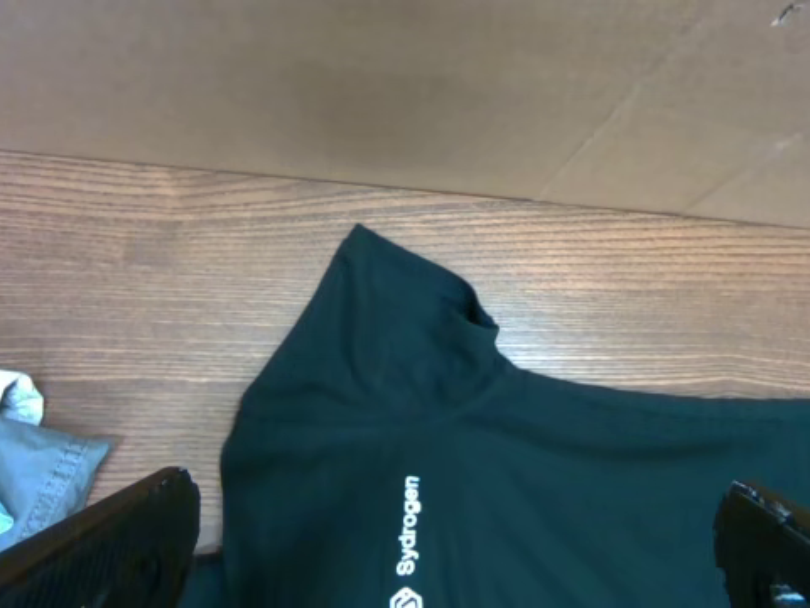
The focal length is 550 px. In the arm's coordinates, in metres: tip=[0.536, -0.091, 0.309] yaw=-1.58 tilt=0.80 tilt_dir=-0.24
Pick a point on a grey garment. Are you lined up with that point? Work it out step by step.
Grey garment: pixel (37, 463)
Spot straight below the gripper: (352, 488)
Gap right in the picture ≈ -0.178 m
Gap up in the picture ≈ 0.010 m
Picture right, in the arm's axes = (cos(yaw), sin(yaw)) = (cos(-1.58), sin(-1.58)) = (-0.009, -1.000)
Picture up, in the arm's axes = (-sin(yaw), cos(yaw)) = (1.000, -0.009)
Move = gap right · picture right + gap up · picture up = -0.178 · (-0.009, -1.000) + 0.010 · (1.000, -0.009) = (0.012, 0.178) m
New position = tip + move = (0.536, -0.091) + (0.012, 0.178) = (0.548, 0.087) m
Length of the move = √(0.012² + 0.178²) = 0.178 m
Lined up (within 0.02 m)? 0.178 ≥ 0.02, so no
